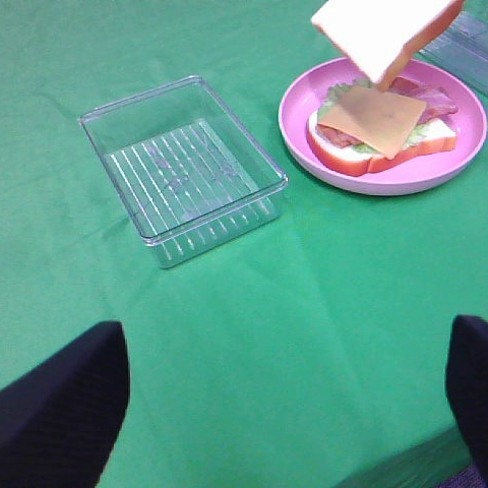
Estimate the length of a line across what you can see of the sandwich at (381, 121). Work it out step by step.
Actual size ≈ 16.0 cm
Edges: (307, 140), (454, 103)
Size in the image = √((454 − 307)² + (140 − 103)²) = 152 px
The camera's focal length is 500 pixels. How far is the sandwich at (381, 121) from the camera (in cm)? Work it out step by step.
Depth = focal length × actual size ÷ size in the image = 500 × 16.0 ÷ 152 = 52.6 cm
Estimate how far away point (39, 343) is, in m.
0.392
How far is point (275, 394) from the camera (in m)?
0.362
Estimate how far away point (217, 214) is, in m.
0.413
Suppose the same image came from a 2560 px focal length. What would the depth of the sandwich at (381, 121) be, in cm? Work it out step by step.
Depth = focal length × actual size ÷ size in the image = 2560 × 16.0 ÷ 152 = 269.5 cm
